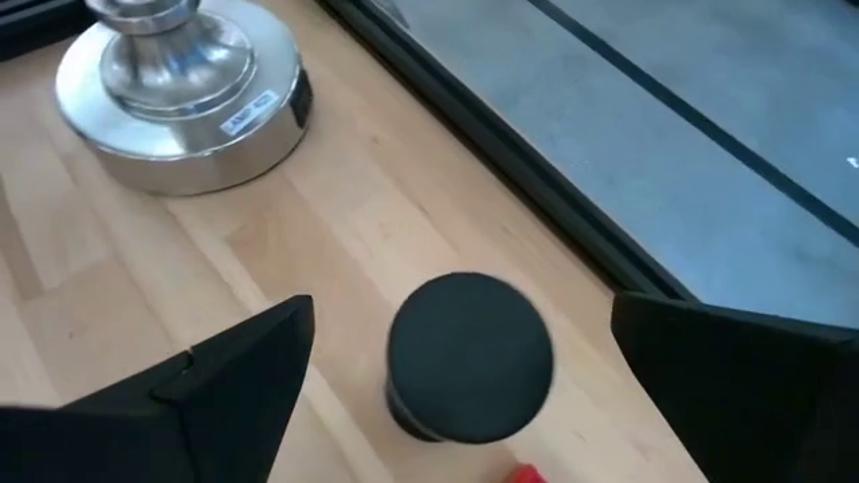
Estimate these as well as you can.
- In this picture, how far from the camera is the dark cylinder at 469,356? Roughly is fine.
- Around 5 inches.
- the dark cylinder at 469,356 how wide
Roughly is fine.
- Around 2 inches across.
